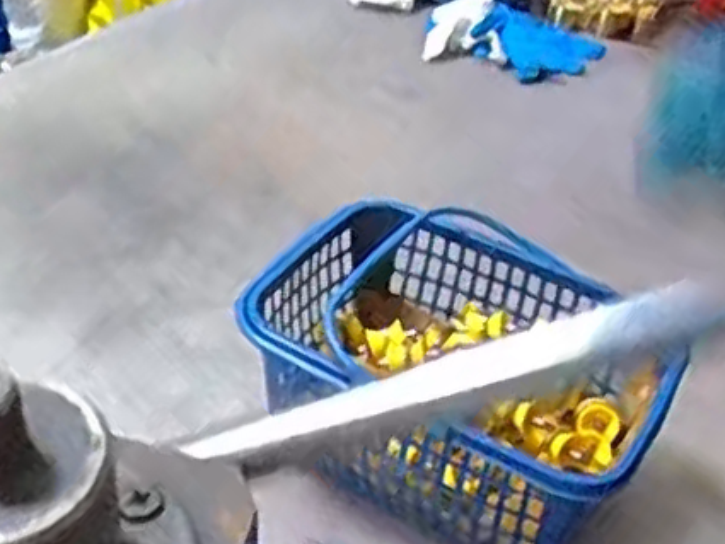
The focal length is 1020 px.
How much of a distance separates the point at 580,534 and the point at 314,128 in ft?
1.763

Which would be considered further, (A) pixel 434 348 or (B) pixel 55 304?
(B) pixel 55 304

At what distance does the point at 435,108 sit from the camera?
109.2cm

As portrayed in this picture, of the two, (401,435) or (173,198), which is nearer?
(401,435)

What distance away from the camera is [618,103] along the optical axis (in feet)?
3.834

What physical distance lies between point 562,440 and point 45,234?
42.9 centimetres

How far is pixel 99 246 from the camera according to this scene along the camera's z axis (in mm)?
794

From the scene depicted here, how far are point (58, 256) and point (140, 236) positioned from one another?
66 mm

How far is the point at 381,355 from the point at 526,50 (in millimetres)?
593

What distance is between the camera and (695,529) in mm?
650

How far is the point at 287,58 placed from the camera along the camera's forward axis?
1067 mm

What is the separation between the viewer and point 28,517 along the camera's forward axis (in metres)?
0.133

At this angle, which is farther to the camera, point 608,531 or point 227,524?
point 608,531

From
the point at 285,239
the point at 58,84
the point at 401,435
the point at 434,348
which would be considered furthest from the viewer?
the point at 58,84

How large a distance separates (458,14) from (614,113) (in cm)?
21.1

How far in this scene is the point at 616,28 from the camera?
1.222 m

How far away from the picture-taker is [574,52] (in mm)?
1157

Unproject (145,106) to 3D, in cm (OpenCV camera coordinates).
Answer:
(-20.5, -15.6, 95.9)

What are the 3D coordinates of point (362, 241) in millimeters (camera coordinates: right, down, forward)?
(0, -21, 684)

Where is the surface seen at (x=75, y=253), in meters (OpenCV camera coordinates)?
(-0.221, -0.015, 0.786)

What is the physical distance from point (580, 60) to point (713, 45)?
218 millimetres

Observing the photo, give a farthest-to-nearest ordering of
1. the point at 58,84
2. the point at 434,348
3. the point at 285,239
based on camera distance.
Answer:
the point at 58,84 → the point at 285,239 → the point at 434,348

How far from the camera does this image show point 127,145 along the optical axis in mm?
892
